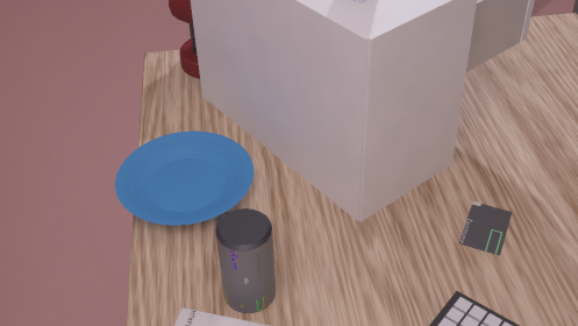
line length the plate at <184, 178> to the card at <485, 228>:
437 millimetres
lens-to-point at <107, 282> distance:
1909 millimetres
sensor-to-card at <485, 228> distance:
976 millimetres
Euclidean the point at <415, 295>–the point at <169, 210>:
362 millimetres
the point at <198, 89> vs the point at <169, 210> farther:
the point at <198, 89>
